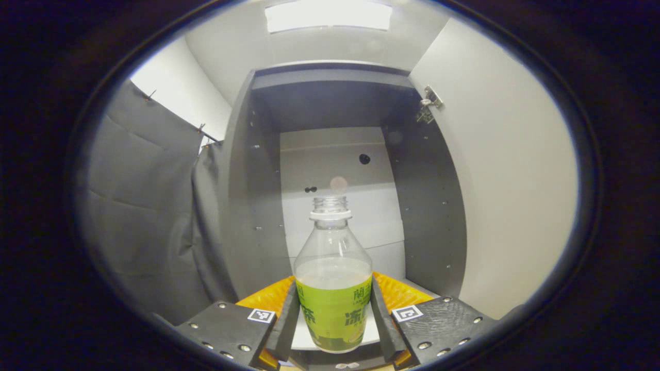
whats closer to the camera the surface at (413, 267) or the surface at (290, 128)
The surface at (413, 267)
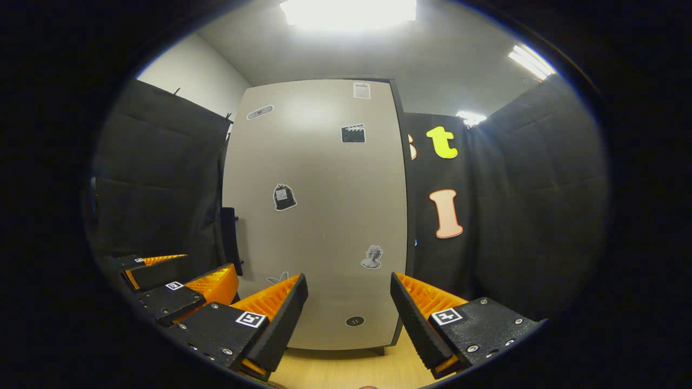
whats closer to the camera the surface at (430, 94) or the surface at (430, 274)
The surface at (430, 274)
